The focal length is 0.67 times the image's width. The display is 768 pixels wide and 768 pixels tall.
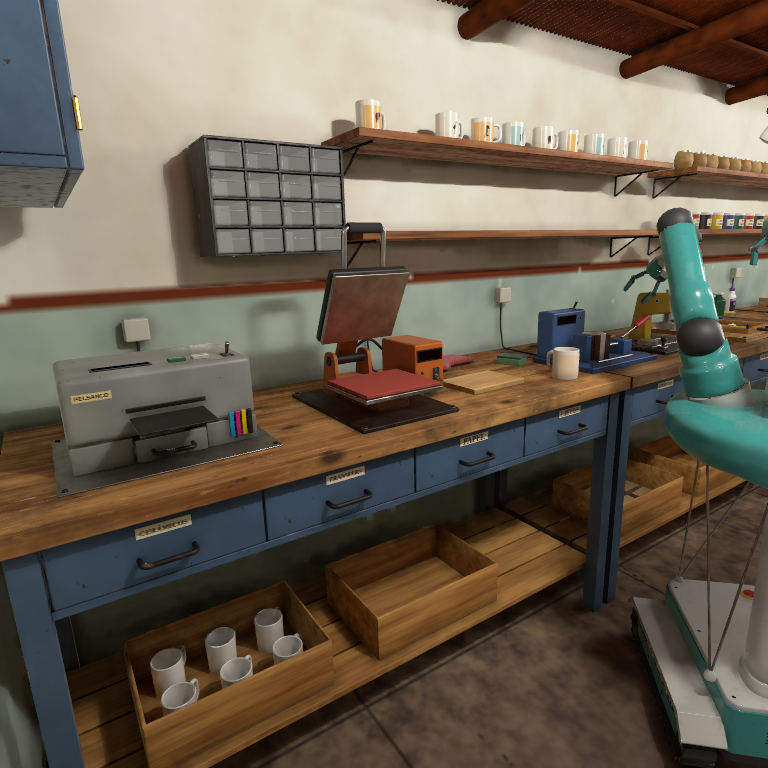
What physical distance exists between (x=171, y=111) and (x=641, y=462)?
2448mm

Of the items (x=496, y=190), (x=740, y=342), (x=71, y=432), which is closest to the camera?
(x=71, y=432)

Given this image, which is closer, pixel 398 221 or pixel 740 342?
pixel 398 221

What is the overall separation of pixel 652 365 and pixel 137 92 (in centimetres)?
180.7

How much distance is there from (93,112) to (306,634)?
1507 millimetres

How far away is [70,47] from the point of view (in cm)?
127.2

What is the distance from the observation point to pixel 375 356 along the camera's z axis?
6.315ft

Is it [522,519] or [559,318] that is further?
[522,519]

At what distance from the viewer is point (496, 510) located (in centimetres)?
231.3

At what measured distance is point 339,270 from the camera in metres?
1.333

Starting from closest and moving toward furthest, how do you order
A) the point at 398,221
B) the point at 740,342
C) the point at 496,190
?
the point at 398,221 → the point at 496,190 → the point at 740,342

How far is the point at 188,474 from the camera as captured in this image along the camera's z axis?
104.7 centimetres

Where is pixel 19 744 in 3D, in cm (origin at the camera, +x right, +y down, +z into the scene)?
(-75.5, 74.7, 108.8)

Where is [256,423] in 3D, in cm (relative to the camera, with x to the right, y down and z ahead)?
(-29.9, 9.2, 122.9)

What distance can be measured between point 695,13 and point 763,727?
2.384m

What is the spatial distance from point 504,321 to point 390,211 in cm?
72.5

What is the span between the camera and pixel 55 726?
0.953 m

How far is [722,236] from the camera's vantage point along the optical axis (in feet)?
10.206

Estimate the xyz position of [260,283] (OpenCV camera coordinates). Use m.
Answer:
(-0.385, -0.314, 1.639)

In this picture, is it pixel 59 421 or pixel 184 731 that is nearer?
pixel 184 731

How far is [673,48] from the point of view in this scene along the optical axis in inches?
84.53

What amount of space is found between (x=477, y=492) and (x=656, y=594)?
2.567 ft

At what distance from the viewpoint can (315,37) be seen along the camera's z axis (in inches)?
62.54
